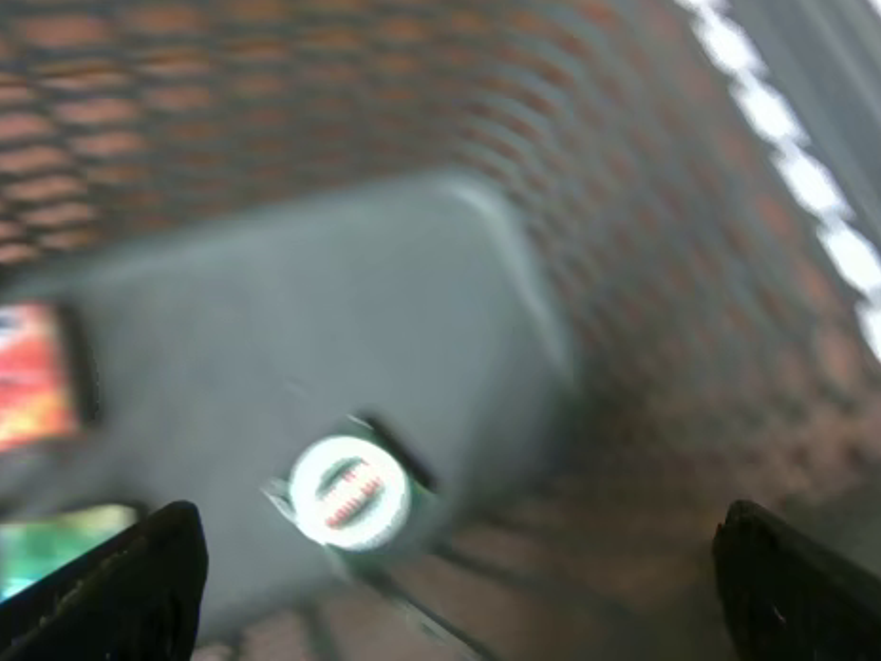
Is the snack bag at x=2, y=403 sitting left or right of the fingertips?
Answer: left
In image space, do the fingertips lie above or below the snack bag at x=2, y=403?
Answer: below
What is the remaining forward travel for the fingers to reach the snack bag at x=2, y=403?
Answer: ~0.181 m
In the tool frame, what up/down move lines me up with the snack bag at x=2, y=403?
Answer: down by 0.097 m
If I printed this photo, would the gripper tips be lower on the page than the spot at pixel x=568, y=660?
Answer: no
